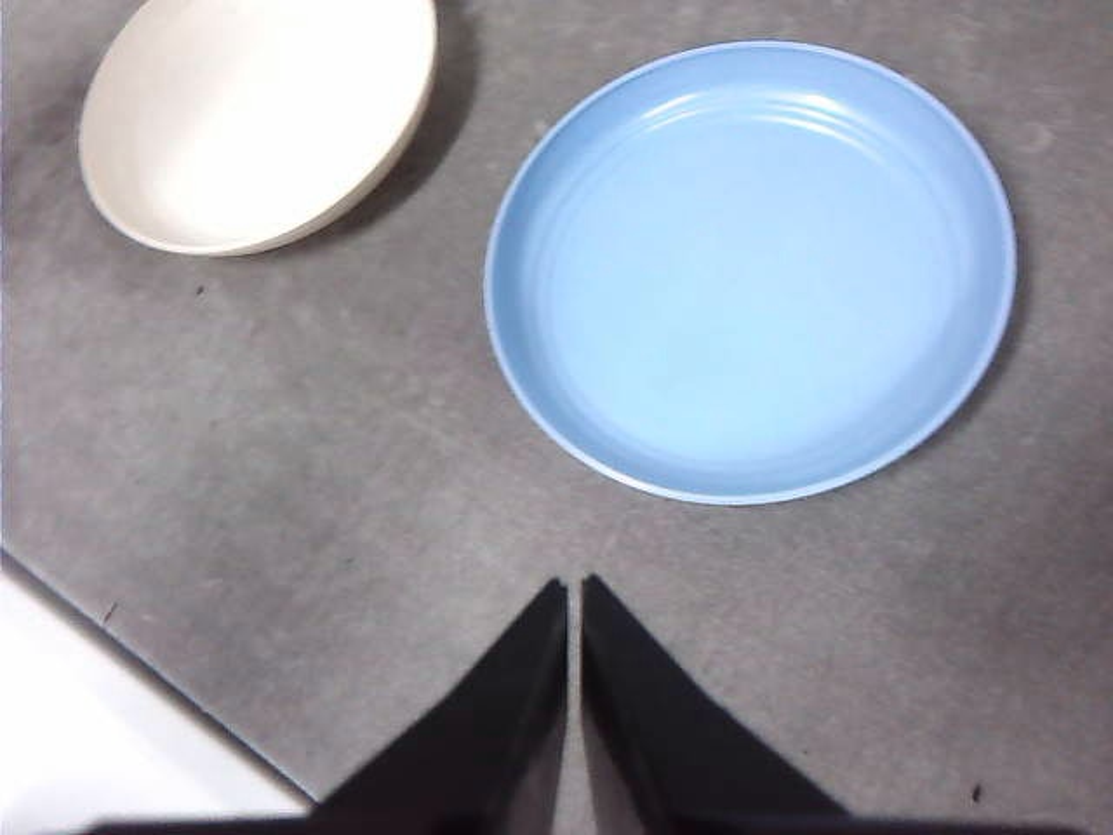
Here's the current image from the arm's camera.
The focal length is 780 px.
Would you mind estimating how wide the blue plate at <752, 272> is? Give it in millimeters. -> Around 200 millimeters, I'd say.
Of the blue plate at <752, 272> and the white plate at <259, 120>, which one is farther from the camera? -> That would be the white plate.
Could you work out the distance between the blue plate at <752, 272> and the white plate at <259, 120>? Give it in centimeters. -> Around 27.2 centimeters, point to point.
